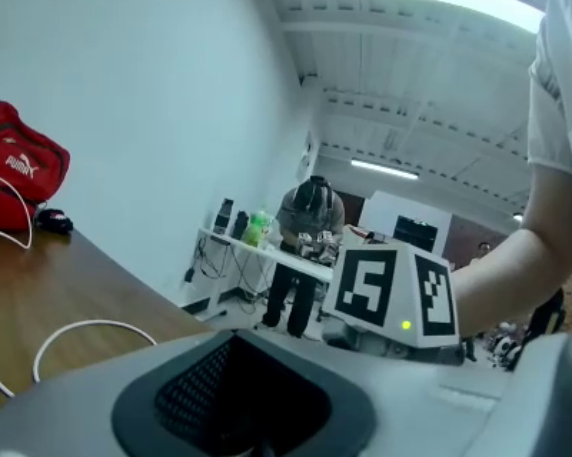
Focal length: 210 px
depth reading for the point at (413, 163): 13 feet
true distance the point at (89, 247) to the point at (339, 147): 16 feet
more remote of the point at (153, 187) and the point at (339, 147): The point at (339, 147)
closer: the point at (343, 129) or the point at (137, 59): The point at (137, 59)
